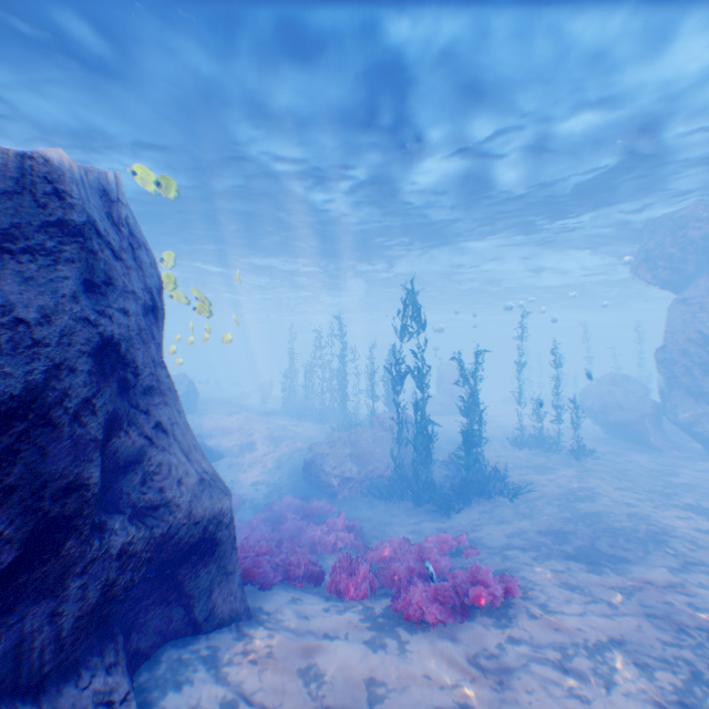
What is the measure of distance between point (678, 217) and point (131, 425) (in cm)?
2592

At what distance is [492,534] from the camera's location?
10.2 meters

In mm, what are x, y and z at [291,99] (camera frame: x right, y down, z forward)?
(-2015, -8222, 11414)

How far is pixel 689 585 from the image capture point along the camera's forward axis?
6785mm

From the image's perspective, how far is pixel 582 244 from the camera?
80.5 ft

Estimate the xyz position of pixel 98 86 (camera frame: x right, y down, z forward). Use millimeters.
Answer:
(-7930, -8272, 10961)

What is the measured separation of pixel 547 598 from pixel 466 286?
3402 centimetres

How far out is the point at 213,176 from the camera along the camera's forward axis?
16.1 m

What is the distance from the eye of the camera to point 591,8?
8.48 meters

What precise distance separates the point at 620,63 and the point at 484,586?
13929 mm

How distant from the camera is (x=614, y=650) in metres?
5.19

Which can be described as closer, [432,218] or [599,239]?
[432,218]

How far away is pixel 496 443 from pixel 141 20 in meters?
21.5

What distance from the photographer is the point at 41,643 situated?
3088 millimetres

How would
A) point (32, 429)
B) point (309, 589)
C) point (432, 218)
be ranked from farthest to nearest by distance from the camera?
point (432, 218), point (309, 589), point (32, 429)

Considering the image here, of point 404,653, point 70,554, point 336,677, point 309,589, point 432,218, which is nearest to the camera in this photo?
point 70,554

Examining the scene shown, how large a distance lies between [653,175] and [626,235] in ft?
27.1

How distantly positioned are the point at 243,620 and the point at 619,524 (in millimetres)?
9931

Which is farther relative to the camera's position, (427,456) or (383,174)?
(383,174)

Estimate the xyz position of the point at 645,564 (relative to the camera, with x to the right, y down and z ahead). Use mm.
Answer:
(6232, 4499, 7598)

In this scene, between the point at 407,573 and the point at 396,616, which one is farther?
the point at 407,573

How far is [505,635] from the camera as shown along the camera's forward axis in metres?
5.50

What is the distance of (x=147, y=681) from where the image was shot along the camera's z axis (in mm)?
4070
